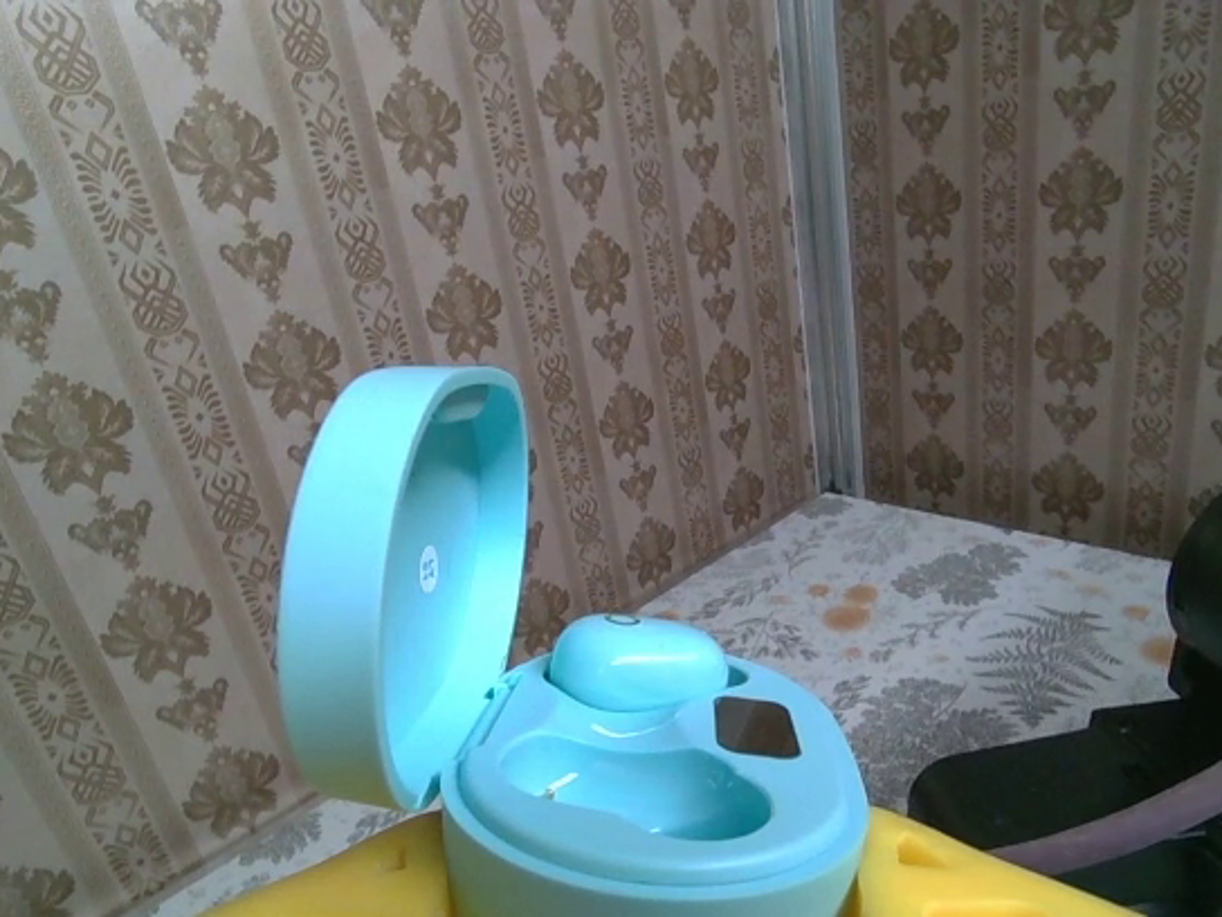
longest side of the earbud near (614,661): 20 mm
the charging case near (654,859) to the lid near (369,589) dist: 29 mm
